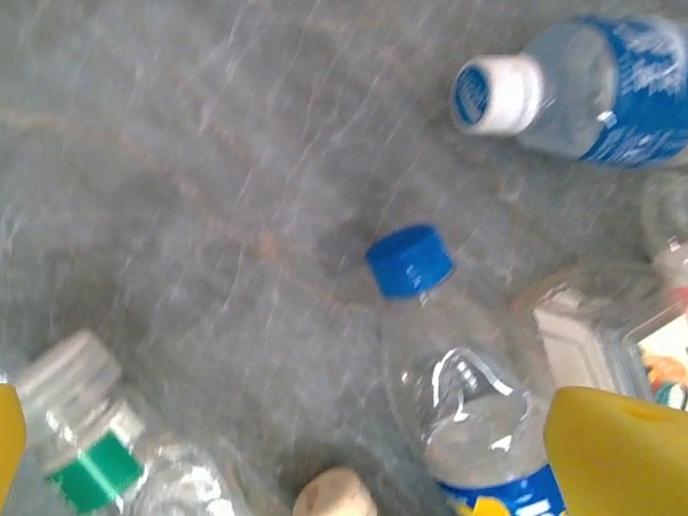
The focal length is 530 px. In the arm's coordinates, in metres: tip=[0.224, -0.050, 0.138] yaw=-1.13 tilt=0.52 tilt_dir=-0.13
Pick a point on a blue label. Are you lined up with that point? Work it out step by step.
Blue label: at (653, 118)
Where the gripper would land: (193, 297)
Gap right in the image: about 0.170 m
Gap up in the image: about 0.069 m
Image right, in the arm's axes = (cos(yaw), sin(yaw)) = (cos(-1.13), sin(-1.13)) = (0.427, -0.904)
Image up, in the arm's axes = (-sin(yaw), cos(yaw)) = (0.904, 0.427)
Move = gap right * image right + gap up * image up = 0.170 * (0.427, -0.904) + 0.069 * (0.904, 0.427) = (0.135, -0.124) m
Goal = tip + move = (0.224, -0.050) + (0.135, -0.124) = (0.359, -0.174) m
Distance to move = sqrt(0.135^2 + (-0.124)^2) = 0.183 m
Lined up (within 0.02 m)? 0.183 >= 0.02, so no
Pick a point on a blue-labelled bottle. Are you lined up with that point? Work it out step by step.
Blue-labelled bottle: at (463, 409)
Where the gripper would land: (193, 297)
Gap right in the image: about 0.093 m
Gap up in the image: about -0.039 m
Image right, in the arm's axes = (cos(yaw), sin(yaw)) = (cos(-1.13), sin(-1.13)) = (0.427, -0.904)
Image up, in the arm's axes = (-sin(yaw), cos(yaw)) = (0.904, 0.427)
Move = gap right * image right + gap up * image up = 0.093 * (0.427, -0.904) + (-0.039) * (0.904, 0.427) = (0.004, -0.101) m
Goal = tip + move = (0.224, -0.050) + (0.004, -0.101) = (0.228, -0.151) m
Distance to move = sqrt(0.004^2 + (-0.101)^2) = 0.101 m
Lined up (within 0.02 m)? 0.101 >= 0.02, so no
